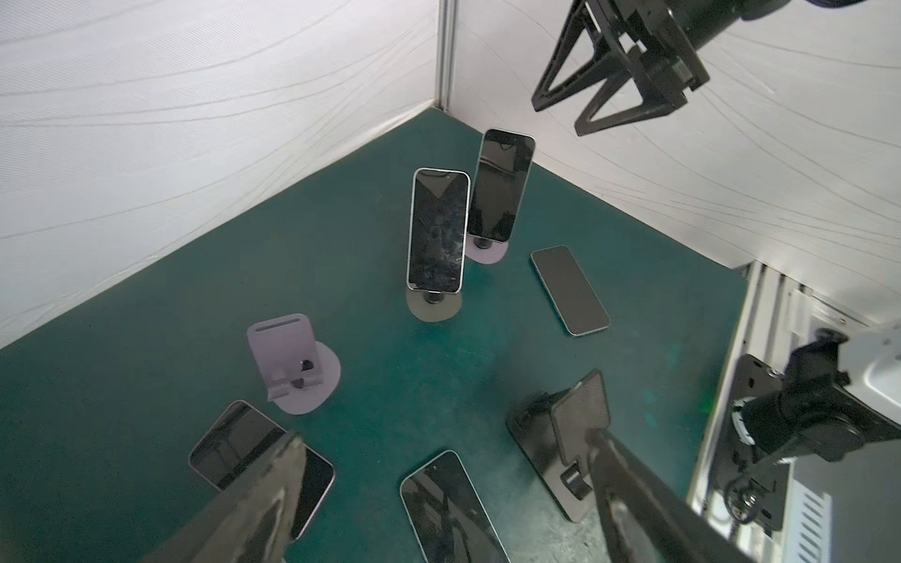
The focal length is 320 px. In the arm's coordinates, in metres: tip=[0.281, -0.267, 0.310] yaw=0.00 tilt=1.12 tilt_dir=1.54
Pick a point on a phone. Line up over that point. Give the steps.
Phone: at (446, 511)
Going straight down, the gripper lands at: (427, 507)
Gap right in the picture ≈ 0.019 m
Gap up in the picture ≈ -0.003 m
Picture right, in the arm's axes = (cos(yaw), sin(yaw)) = (cos(0.00), sin(0.00)) = (1.000, 0.000)
Picture up, in the arm's axes = (-sin(yaw), cos(yaw)) = (0.000, 1.000)
Move = gap right · picture right + gap up · picture up = 0.019 · (1.000, 0.000) + (-0.003) · (0.000, 1.000) = (0.019, -0.003) m
Goal = tip + move = (0.281, -0.267) + (0.019, -0.003) = (0.300, -0.270) m
Distance to move = √(0.019² + (-0.003)²) = 0.019 m
Lined up already (within 0.02 m)? 0.019 < 0.02, so yes
